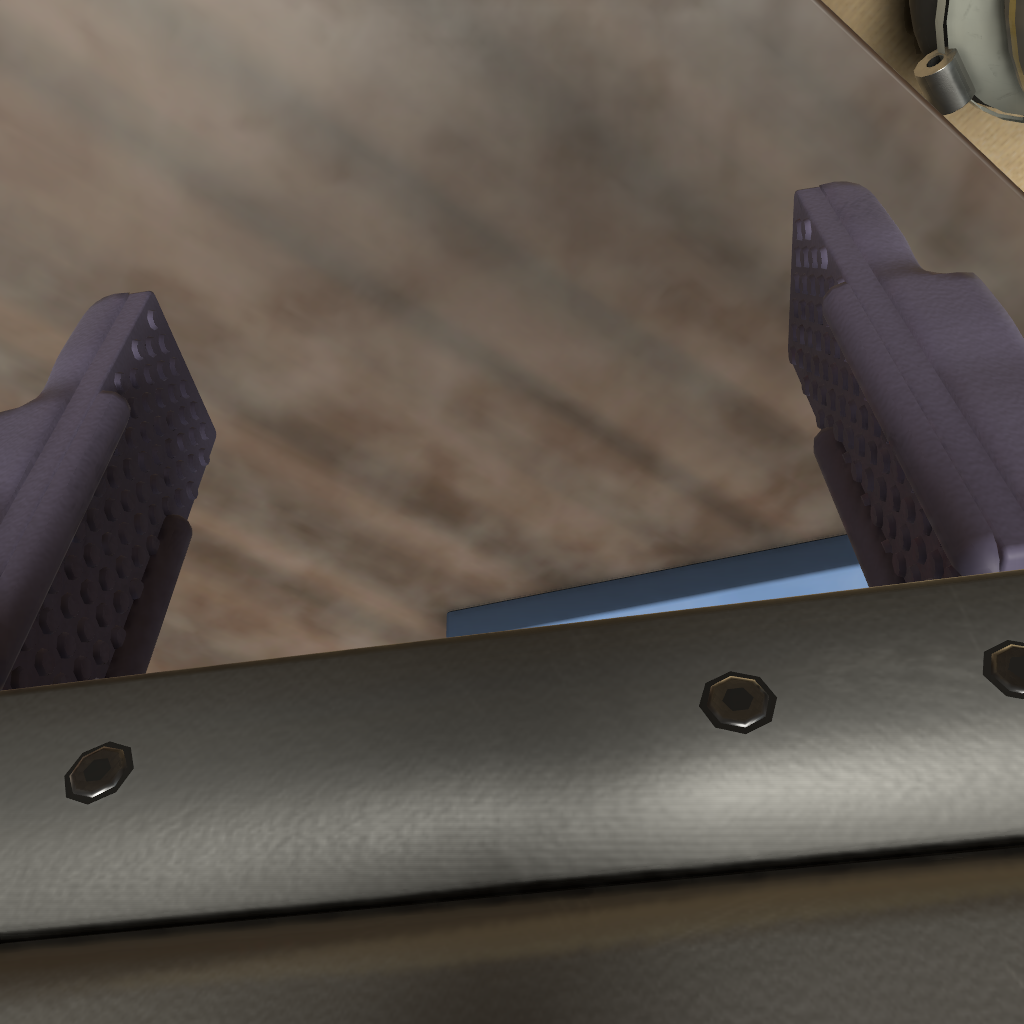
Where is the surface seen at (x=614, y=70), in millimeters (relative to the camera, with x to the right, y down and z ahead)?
(32, -139, 304)

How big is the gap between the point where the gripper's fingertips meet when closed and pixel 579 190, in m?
0.198

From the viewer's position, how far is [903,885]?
0.051 metres

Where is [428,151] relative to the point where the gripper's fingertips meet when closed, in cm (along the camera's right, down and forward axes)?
(-2.3, -8.9, 16.8)

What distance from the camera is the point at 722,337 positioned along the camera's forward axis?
37.0cm

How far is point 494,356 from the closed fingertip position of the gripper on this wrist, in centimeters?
22.3

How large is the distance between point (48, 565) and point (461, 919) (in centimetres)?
7.0

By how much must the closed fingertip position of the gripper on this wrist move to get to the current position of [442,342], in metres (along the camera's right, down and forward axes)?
(-0.022, -0.035, 0.216)

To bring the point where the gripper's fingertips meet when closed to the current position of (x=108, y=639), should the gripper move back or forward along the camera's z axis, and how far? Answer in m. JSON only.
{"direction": "back", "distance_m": 0.031}

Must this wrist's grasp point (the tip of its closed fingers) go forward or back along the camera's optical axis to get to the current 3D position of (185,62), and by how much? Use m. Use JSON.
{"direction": "forward", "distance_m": 0.147}

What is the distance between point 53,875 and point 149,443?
87mm

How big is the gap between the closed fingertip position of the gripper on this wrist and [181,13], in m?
0.205

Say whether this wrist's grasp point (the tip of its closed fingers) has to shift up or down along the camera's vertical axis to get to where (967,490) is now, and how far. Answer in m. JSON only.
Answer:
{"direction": "down", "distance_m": 0.028}

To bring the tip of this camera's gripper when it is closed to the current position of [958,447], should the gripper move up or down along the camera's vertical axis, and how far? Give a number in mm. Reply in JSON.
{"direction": "down", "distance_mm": 24}

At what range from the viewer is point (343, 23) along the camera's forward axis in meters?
0.292

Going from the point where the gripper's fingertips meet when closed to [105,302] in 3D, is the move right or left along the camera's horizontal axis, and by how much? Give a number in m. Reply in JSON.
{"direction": "left", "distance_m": 0.055}

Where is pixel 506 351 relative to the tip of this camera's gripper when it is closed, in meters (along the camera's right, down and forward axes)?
(0.003, -0.032, 0.220)

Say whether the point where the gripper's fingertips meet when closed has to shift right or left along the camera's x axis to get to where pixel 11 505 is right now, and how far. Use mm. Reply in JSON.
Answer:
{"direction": "left", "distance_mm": 52}

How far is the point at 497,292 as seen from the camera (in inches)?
13.92

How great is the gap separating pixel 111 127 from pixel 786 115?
0.717ft
